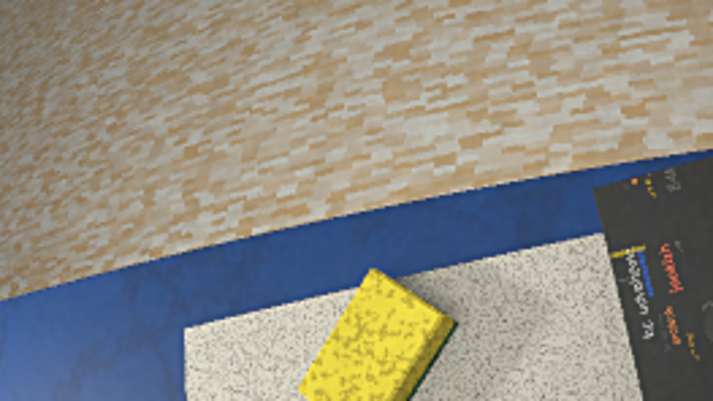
Which sits closer to the camera, the surface at (50, 304) or the sponge at (378, 359), in this frame?
That's the sponge at (378, 359).
Which sits closer to the camera, the surface at (532, 134) or the surface at (348, 253), in this frame?
That's the surface at (348, 253).
Estimate the camera's range to the surface at (483, 247). Answer in centimeters. Round it.
Looks like 41 centimetres.
Compute the depth of the surface at (478, 234) in camera coordinates. Answer in centimeters. Round it.
Its depth is about 41 centimetres.
Roughly how far is the sponge at (378, 359) from the surface at (483, 247) in the actual scene, in centimeters? Round it.
Around 9 centimetres.
please estimate depth for the surface at (239, 391)
Answer in centimeters. Round it.
The depth is 46 centimetres.
distance camera the surface at (294, 280)
Answer in centimeters. Round it.
47 centimetres from the camera.
